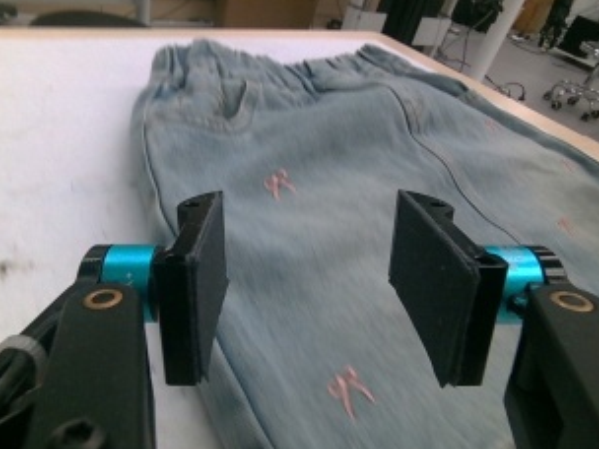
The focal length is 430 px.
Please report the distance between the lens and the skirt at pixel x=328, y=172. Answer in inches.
10.3 in
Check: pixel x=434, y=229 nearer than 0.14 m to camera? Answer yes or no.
yes
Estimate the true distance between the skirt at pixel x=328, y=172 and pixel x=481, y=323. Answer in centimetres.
19.0 cm
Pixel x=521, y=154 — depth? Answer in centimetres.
33.8 cm
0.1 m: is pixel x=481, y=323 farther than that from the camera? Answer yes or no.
no
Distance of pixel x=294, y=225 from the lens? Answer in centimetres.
22.6 cm
